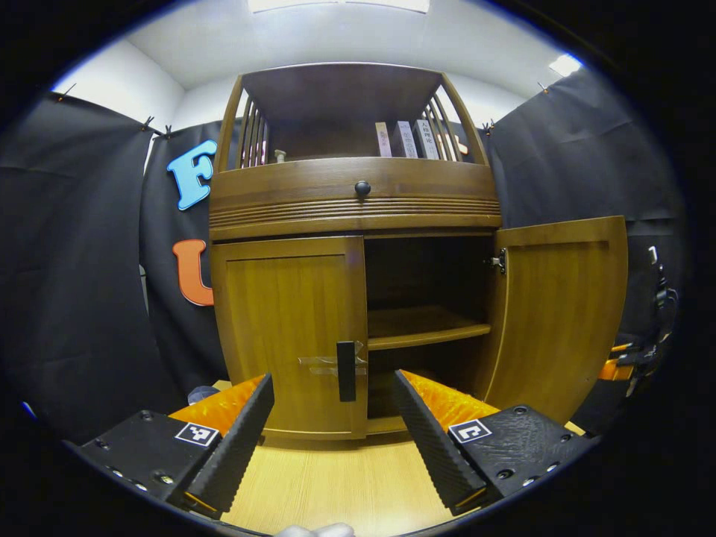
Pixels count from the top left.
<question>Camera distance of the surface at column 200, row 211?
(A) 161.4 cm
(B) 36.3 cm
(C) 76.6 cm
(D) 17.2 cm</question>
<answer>(C) 76.6 cm</answer>
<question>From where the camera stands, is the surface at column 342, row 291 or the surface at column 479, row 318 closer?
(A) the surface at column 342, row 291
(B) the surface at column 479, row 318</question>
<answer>(A) the surface at column 342, row 291</answer>
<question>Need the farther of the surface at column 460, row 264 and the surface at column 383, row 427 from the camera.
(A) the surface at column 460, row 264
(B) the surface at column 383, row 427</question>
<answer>(A) the surface at column 460, row 264</answer>
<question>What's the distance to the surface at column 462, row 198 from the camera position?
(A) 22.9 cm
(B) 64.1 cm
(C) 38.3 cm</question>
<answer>(C) 38.3 cm</answer>
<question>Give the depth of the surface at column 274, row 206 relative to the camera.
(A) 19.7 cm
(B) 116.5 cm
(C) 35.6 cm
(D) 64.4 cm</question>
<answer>(C) 35.6 cm</answer>
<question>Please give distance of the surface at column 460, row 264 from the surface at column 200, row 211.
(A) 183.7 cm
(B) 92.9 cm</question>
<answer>(B) 92.9 cm</answer>
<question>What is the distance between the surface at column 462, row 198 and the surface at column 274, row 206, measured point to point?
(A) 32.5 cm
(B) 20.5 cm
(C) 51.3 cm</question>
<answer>(A) 32.5 cm</answer>
